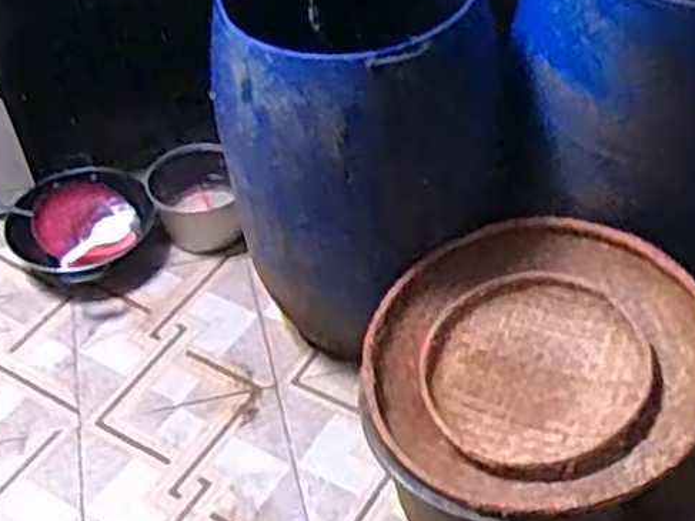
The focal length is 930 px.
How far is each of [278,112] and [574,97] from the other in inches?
18.47

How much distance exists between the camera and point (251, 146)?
1522 millimetres

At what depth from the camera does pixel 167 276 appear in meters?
2.084

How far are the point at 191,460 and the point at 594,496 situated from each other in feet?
2.662

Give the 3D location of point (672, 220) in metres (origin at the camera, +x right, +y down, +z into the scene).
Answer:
(0.579, -0.069, 1.669)

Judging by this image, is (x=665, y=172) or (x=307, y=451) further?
(x=307, y=451)

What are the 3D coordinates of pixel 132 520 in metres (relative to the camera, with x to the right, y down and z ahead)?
(-0.396, 0.477, 1.672)

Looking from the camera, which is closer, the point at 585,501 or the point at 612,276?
the point at 585,501

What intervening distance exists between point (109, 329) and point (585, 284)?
1012 mm

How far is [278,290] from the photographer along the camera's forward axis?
6.669ft

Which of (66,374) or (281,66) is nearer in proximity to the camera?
(281,66)

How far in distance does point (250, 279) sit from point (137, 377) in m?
0.335

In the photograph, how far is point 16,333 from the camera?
78.48 inches

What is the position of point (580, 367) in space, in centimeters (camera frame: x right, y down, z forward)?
(38.5, 17.9, 153.7)

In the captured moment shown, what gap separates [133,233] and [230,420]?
524 millimetres

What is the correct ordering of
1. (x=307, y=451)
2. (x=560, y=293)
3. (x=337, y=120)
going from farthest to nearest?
(x=307, y=451) → (x=560, y=293) → (x=337, y=120)

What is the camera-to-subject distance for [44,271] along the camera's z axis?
81.69 inches

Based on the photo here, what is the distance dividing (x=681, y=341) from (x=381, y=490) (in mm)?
586

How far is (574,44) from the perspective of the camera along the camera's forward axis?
1.403 meters

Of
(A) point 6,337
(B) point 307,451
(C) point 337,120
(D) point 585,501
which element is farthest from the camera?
(A) point 6,337

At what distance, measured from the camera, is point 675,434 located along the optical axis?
1350mm

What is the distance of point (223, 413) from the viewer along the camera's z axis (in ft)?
6.065

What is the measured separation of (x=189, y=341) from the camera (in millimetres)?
1984
